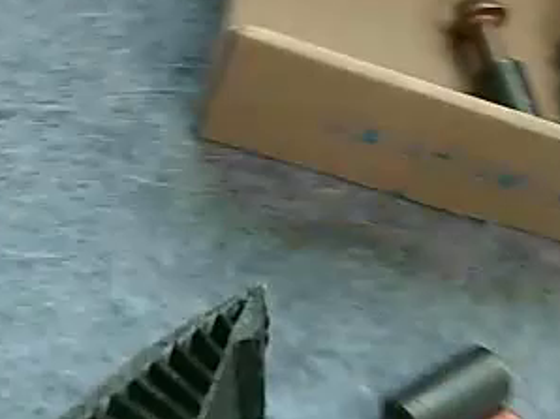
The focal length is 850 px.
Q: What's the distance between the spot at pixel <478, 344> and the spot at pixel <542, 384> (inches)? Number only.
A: 1
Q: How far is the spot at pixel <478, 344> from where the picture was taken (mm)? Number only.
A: 250
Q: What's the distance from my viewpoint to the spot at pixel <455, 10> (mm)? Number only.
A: 307
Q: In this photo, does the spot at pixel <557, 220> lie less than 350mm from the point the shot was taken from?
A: Yes.
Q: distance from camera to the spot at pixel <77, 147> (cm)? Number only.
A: 24
